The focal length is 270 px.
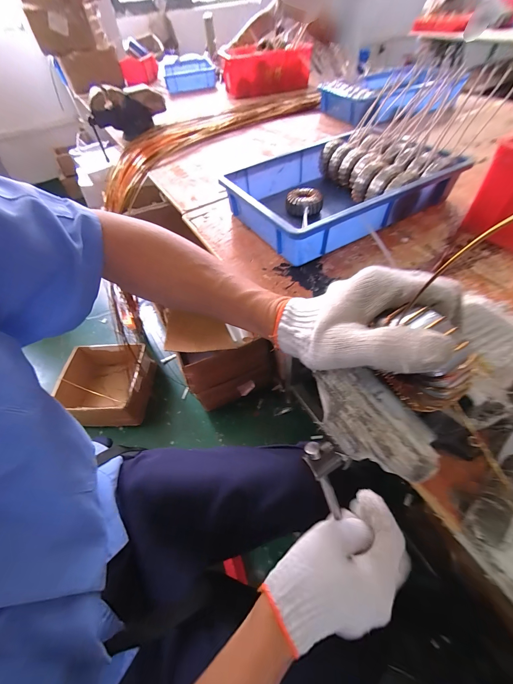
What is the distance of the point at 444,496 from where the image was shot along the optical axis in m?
0.272

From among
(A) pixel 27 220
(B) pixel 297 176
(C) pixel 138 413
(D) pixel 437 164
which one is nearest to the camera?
(A) pixel 27 220

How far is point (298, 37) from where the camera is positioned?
1243mm

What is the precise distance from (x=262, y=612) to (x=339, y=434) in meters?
0.170

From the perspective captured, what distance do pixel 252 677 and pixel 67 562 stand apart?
0.610 ft

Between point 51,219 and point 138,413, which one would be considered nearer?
point 51,219

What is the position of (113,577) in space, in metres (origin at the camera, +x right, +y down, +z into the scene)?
(-0.175, 0.288, 0.331)

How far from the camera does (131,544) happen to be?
1.183 feet

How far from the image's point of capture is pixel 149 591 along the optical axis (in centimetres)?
34.7

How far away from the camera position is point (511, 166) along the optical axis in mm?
405

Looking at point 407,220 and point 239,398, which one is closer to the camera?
point 407,220

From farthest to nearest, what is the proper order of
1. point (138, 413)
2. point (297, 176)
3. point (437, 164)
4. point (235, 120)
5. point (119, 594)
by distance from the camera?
point (138, 413)
point (235, 120)
point (297, 176)
point (437, 164)
point (119, 594)

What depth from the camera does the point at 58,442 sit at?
256mm

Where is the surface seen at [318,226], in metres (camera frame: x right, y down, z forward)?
(0.099, -0.186, 0.437)

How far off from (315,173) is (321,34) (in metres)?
2.231

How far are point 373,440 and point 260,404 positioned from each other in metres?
0.996

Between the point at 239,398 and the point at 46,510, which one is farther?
the point at 239,398

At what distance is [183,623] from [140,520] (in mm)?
130

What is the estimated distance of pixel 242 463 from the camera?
42.3 cm

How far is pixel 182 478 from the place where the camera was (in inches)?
16.05

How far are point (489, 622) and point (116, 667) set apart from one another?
0.788 metres

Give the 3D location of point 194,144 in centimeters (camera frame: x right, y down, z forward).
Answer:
(-22.0, -70.5, 96.8)

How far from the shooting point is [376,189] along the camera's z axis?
53.3cm
